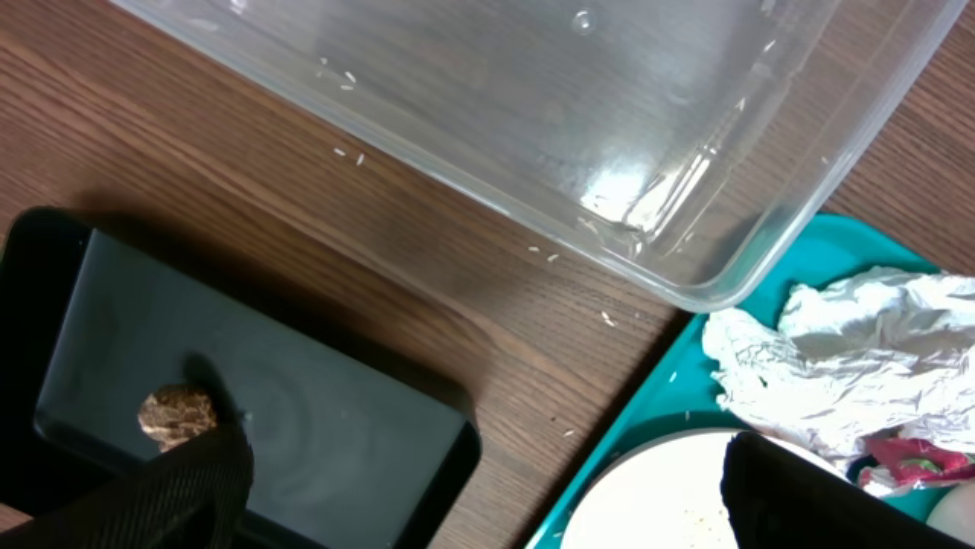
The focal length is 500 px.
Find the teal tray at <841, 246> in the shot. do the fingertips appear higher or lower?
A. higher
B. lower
B
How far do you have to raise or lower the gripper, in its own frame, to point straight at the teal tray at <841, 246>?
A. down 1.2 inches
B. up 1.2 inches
A
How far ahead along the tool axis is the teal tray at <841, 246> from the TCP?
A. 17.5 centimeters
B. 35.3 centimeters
A
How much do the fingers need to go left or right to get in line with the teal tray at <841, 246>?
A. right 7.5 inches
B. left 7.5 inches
A
